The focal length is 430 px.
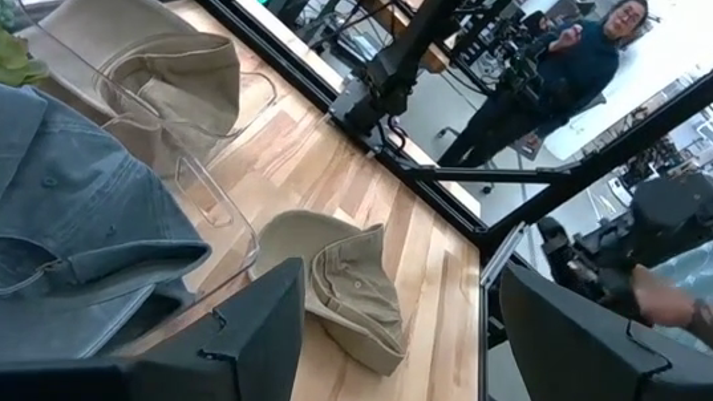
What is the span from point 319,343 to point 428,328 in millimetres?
208

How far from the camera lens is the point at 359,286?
0.579m

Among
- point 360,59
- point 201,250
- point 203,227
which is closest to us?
point 201,250

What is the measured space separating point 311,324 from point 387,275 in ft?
0.594

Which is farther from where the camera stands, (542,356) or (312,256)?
(312,256)

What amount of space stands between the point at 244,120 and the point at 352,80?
1.182 feet

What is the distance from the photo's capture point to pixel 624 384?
0.060 m

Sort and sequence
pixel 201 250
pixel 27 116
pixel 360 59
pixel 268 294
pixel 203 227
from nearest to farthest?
pixel 268 294 < pixel 27 116 < pixel 201 250 < pixel 203 227 < pixel 360 59

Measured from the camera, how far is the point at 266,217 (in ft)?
1.858

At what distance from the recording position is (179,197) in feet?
1.629

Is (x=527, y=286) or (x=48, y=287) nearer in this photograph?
(x=527, y=286)

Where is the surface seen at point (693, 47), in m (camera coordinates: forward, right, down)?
(3.865, 3.177, -1.448)

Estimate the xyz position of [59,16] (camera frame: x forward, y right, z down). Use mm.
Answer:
(504, -334, -207)

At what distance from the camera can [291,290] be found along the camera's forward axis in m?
0.085

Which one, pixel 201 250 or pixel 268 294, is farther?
pixel 201 250

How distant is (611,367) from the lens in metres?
0.063

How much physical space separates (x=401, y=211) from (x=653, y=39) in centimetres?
447.6

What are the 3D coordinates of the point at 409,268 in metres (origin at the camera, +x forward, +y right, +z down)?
(0.703, 0.088, 0.113)

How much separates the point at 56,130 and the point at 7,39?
129mm

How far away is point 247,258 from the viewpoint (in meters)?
0.507

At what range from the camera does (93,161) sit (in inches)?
13.35

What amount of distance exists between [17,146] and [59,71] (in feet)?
0.608

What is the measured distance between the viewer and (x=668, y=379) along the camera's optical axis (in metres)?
0.054
